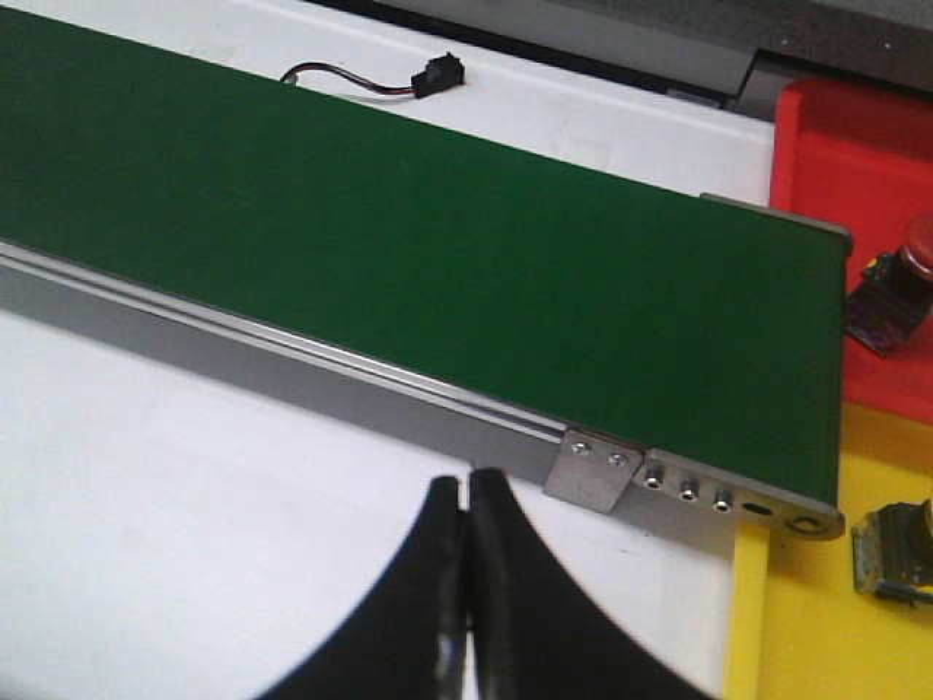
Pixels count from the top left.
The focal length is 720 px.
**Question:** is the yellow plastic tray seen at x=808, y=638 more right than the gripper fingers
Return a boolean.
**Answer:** true

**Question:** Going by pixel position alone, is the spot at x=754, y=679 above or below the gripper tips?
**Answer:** below

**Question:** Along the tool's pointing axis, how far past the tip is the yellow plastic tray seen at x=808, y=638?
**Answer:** 15.6 cm

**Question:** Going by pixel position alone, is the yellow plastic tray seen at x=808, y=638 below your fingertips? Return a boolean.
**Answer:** true

